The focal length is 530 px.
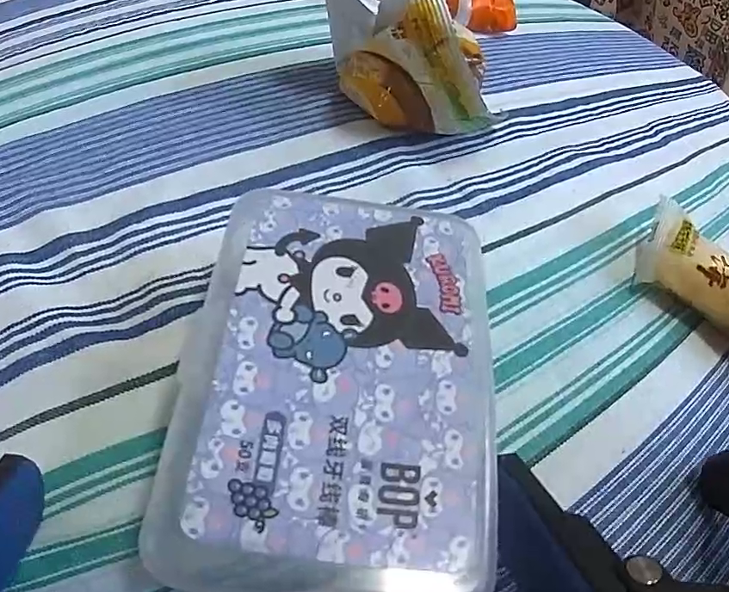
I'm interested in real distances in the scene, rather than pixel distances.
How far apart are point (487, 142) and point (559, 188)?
0.113 ft

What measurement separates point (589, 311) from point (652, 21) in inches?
38.43

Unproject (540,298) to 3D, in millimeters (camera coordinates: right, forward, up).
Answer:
(55, 157, -1)

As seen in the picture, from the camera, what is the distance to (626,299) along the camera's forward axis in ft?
0.536

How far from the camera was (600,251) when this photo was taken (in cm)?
17.5

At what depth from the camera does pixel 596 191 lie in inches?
7.77

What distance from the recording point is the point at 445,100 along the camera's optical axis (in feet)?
0.568

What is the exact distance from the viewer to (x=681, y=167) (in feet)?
0.746

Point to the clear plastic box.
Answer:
(327,396)

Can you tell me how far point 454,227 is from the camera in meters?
0.121

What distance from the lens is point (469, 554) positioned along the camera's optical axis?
7.7 centimetres

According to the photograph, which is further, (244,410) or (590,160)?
(590,160)

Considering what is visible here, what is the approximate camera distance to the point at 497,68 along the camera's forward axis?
250 millimetres

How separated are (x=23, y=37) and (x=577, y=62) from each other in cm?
32.3

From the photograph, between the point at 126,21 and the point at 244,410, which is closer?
the point at 244,410

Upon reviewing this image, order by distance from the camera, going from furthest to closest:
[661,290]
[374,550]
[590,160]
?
[590,160] > [661,290] > [374,550]

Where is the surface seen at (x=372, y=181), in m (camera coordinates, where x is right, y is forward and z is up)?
(0.003, 0.177, 0.039)

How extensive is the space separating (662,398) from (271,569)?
0.127 m
